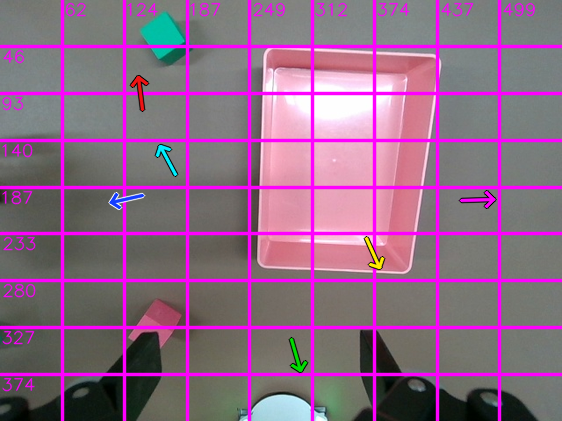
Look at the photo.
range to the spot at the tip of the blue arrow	61.2 cm
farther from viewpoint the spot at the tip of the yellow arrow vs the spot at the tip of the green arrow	the spot at the tip of the green arrow
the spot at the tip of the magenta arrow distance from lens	60.0 cm
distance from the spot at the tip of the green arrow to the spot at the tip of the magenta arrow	49.7 cm
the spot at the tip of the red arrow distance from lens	55.7 cm
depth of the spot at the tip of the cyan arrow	58.5 cm
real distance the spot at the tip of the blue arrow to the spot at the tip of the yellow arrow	48.1 cm
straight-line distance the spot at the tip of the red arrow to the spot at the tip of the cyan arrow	11.5 cm
